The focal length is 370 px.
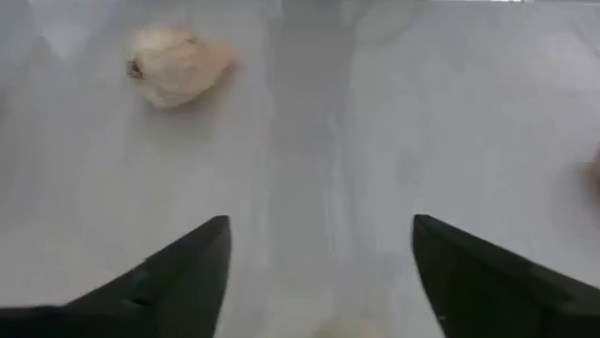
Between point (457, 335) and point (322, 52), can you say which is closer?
point (457, 335)

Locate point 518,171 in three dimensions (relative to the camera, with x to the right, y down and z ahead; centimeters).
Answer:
(11.1, 0.1, 18.8)

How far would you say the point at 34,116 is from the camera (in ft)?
0.61

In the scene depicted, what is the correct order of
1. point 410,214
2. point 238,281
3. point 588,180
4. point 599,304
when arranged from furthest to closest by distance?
point 588,180 > point 410,214 > point 238,281 > point 599,304

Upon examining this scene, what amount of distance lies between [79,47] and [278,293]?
0.20 m

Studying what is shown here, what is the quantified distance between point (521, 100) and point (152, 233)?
218 millimetres

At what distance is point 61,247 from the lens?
0.475 ft

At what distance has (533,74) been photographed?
23.8 centimetres

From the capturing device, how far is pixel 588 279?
155mm

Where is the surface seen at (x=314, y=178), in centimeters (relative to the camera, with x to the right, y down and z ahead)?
(0.7, 0.5, 17.6)

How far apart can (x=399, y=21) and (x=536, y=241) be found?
175mm

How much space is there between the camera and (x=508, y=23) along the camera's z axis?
0.28m

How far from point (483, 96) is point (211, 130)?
161 millimetres

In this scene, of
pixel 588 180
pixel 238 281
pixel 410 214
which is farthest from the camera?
pixel 588 180

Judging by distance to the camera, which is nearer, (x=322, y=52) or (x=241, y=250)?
(x=241, y=250)

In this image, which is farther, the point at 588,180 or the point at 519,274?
the point at 588,180

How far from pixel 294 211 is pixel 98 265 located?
0.273 ft

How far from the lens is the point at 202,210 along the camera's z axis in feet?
0.53

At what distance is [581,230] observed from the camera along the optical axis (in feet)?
0.56

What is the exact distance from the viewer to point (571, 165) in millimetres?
193

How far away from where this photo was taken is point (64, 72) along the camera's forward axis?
208 mm

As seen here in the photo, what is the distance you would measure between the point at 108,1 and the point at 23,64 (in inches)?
3.16

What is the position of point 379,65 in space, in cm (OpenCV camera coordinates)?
(5.0, -6.5, 23.3)
